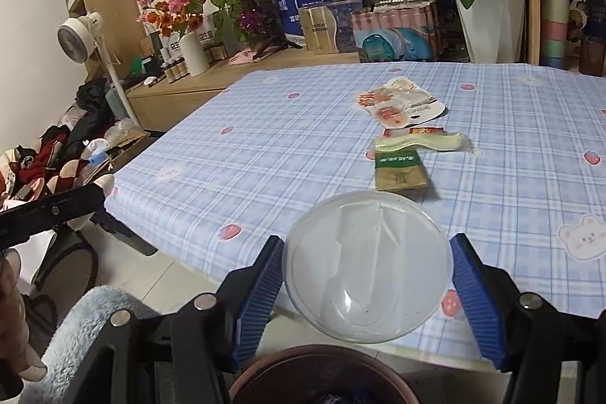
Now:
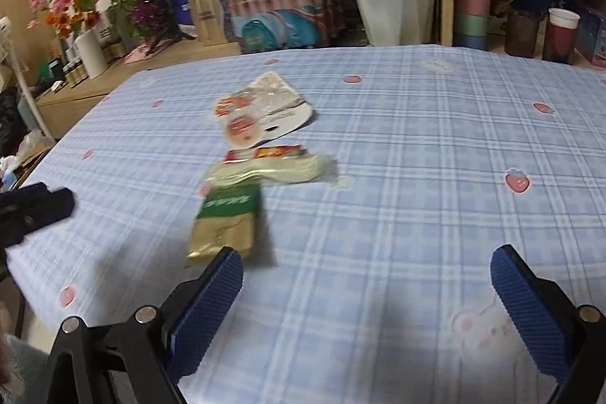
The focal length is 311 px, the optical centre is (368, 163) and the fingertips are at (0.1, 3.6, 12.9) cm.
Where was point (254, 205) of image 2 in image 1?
[418, 162]
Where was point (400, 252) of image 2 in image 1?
[522, 192]
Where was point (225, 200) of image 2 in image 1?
[395, 158]
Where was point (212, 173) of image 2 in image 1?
[376, 142]
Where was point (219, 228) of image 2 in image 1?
[397, 173]
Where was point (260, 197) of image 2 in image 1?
[419, 159]
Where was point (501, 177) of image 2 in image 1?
[581, 154]
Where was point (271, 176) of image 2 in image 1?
[425, 146]
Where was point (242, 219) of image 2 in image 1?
[413, 169]
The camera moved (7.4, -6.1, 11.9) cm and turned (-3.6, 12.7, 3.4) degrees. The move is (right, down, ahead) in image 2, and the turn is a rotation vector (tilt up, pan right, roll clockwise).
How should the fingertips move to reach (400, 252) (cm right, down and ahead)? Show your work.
Match in image 1: (522, 192)
Lens distortion: large, but it has little effect on this depth
Without the rotation = (522, 192) rotated by (3.6, -12.7, -3.4) degrees = (444, 164)
Disparity in y = 164 − 252 = -88 px
Pixels from centre = 164 − 163 = 1 px
Depth = (focal length × move down − pixels from centre × move ahead) / disparity = (311 × (-6.1) − 1 × 11.9) / (-88) = (-1897.1 − 11.9) / (-88) = -1909 / (-88) = 21.7 cm
Right of the camera ≈ 2.4 cm
Down from the camera ≈ 6.3 cm
Offset = (right, down, depth) − fingertips = (2.4, 6.3, 21.7) − (0.1, 3.6, 12.9) = (2.3, 2.7, 8.8) cm
Would closing now pinch that exact spot? no
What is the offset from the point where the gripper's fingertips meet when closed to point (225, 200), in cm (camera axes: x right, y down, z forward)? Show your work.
Match in image 1: (395, 158)
Lens distortion: too large to triangulate
Depth ≈ 25.3 cm
Right of the camera ≈ -12.6 cm
Down from the camera ≈ 3.2 cm
Offset = (right, down, depth) − fingertips = (-12.6, 3.2, 25.3) − (0.1, 3.6, 12.9) = (-12.7, -0.4, 12.4) cm
Would closing now pinch that exact spot? no
